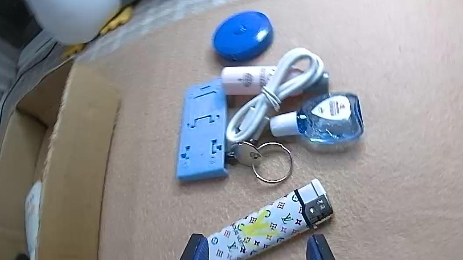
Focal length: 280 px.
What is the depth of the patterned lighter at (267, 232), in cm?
15.5
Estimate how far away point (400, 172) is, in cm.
14.3
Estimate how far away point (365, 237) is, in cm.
14.0
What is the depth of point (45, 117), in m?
0.267
